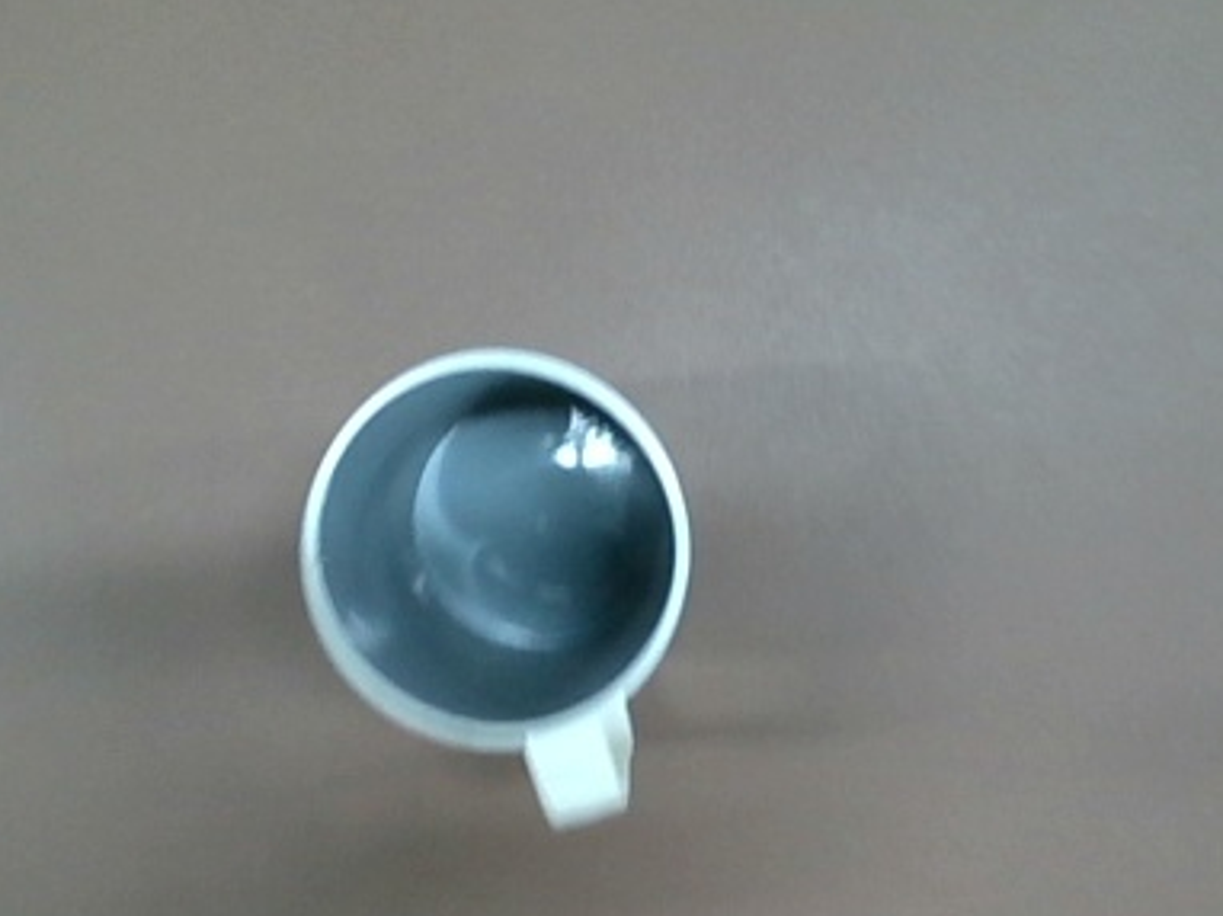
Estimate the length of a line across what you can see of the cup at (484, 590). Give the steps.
True span ~ 8.6 cm
Edges: (441, 741), (551, 356)
Apparent span = sqrt((551 - 441)**2 + (741 - 356)**2) = 400 px
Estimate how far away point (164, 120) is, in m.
0.344
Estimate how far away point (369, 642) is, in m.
0.292
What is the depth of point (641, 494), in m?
0.354
